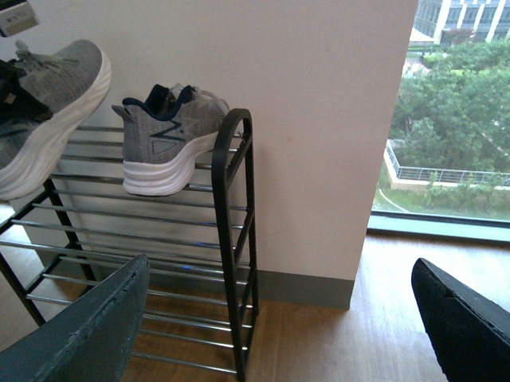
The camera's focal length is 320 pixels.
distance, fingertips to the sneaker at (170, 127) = 31.9 cm.
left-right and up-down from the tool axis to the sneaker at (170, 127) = 11.1 cm to the left, then 5.2 cm down.
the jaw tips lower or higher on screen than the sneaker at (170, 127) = Lower.
